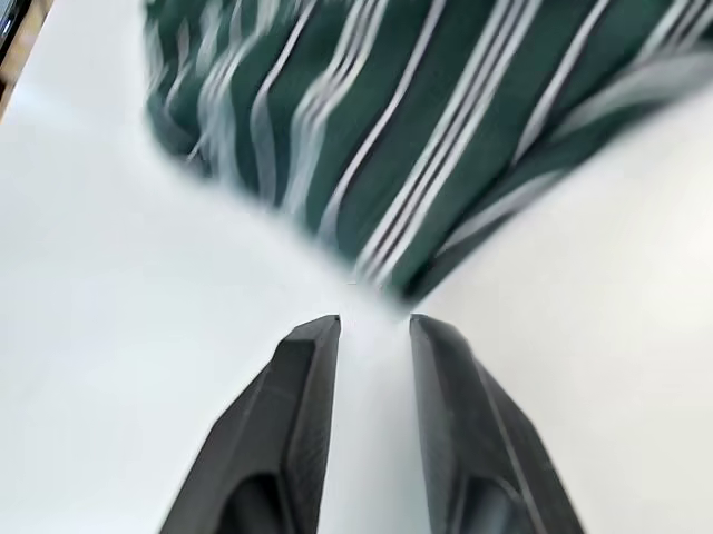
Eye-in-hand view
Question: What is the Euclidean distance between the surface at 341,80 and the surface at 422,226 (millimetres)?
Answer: 60 mm

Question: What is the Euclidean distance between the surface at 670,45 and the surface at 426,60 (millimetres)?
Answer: 68 mm

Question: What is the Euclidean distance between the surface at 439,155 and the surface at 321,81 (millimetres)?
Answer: 51 mm

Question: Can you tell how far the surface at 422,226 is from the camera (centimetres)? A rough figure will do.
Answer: 11 cm

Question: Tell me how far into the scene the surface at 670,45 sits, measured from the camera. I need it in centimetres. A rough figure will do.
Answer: 9 cm

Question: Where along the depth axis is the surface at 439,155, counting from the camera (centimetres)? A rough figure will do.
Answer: 11 cm

